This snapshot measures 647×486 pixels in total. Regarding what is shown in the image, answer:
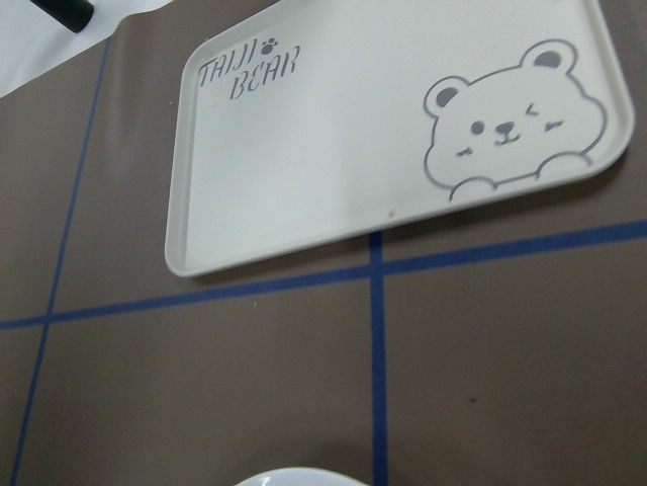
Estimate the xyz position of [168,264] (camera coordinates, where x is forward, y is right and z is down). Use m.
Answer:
(0.429, -0.143, 0.021)

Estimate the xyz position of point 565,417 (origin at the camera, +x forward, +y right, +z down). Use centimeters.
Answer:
(25.3, 13.1, 9.6)

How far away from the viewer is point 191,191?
46.5 centimetres

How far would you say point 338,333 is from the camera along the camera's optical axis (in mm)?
337

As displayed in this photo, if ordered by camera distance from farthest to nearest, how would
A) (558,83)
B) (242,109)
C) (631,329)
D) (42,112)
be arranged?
(42,112) → (242,109) → (558,83) → (631,329)

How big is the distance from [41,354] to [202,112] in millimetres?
317

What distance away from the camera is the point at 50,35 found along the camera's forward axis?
1066 mm

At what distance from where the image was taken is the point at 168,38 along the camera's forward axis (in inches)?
23.02

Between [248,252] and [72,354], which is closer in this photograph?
[248,252]

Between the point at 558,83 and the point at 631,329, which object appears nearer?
the point at 631,329

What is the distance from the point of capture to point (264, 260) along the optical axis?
15.50 inches

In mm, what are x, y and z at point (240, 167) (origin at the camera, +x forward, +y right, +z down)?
(441, -80, -70)

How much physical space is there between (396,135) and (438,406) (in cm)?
20.0

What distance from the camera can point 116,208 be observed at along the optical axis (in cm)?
52.5

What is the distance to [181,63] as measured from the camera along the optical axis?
55.2cm

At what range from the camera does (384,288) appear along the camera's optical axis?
1.084 feet

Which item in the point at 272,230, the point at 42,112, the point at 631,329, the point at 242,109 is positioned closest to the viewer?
the point at 631,329

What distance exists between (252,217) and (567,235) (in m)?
0.249

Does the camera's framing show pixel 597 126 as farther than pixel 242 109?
No

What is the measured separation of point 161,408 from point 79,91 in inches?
19.25

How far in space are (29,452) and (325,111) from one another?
445mm

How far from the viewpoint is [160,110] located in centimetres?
54.3

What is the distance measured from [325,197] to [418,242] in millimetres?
90
